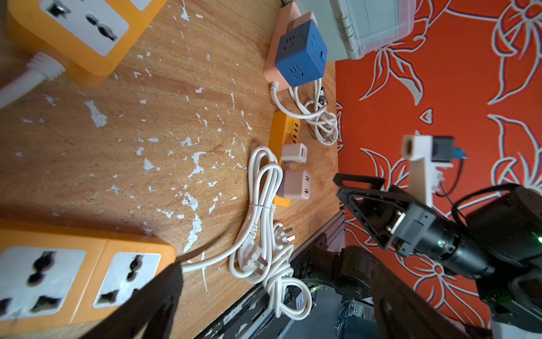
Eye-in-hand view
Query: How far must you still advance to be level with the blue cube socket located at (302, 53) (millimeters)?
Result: 247
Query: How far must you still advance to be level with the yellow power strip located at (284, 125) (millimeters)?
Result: 262
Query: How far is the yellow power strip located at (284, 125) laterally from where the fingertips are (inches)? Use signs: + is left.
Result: -0.8
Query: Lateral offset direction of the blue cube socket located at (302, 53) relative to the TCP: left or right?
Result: right
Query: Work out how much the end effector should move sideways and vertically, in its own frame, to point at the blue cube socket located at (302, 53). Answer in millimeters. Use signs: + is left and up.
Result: -40, 98
